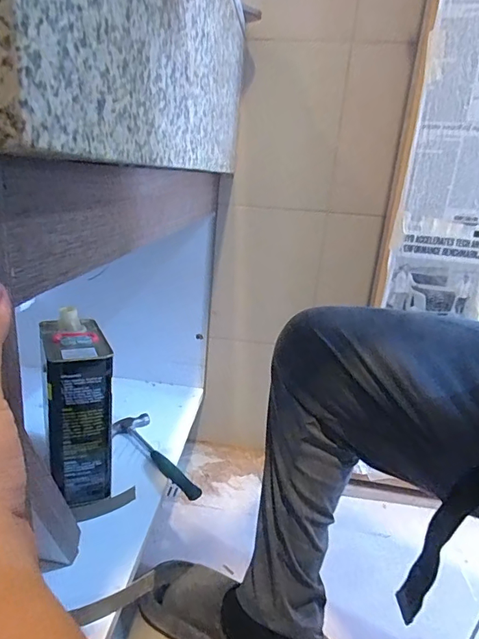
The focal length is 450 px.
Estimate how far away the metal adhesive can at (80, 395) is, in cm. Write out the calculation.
Edges: (73, 307), (85, 505)
Real size ≈ 30.8 cm
Size in the image = √((85 − 73)² + (505 − 307)²) = 198 px
Depth = focal length × real size ÷ size in the image = 450 × 30.8 ÷ 198 = 70.0 cm
